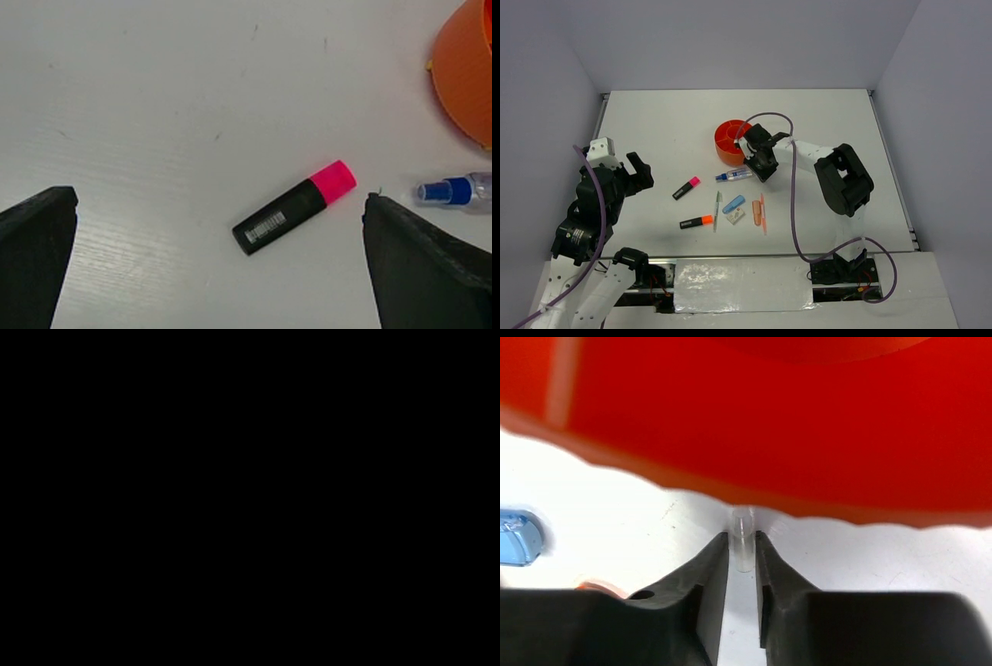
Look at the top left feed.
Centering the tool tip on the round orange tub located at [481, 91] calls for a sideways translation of nineteen centimetres right.
